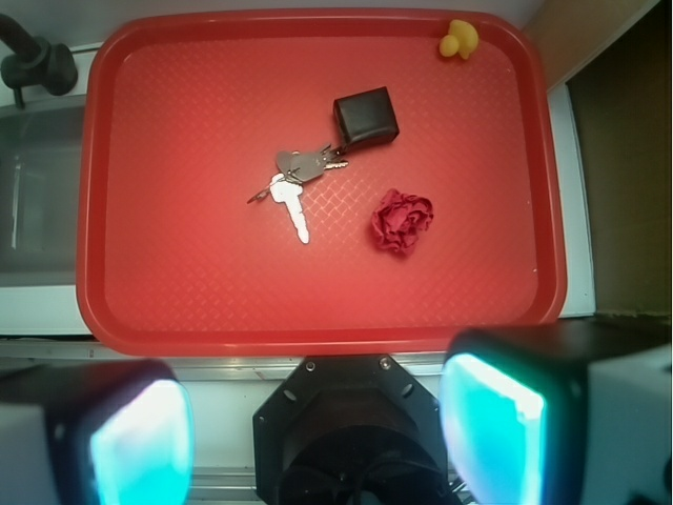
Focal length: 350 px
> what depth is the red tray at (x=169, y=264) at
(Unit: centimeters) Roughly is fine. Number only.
29
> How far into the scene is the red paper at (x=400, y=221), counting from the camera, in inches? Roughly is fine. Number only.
10
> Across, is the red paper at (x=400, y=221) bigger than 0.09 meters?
No
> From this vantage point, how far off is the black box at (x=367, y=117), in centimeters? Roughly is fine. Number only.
29
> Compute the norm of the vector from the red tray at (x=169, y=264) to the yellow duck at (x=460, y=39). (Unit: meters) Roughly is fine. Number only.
0.33
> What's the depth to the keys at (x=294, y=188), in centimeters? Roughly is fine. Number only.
30
